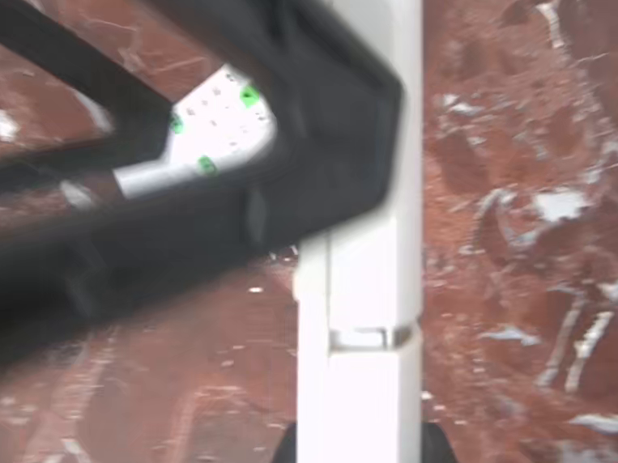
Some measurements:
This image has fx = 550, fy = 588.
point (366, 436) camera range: 7.2 centimeters
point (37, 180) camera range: 13.4 centimeters
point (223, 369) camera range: 26.1 centimeters
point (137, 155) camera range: 14.2 centimeters
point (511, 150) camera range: 24.4 centimeters
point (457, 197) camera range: 24.7 centimeters
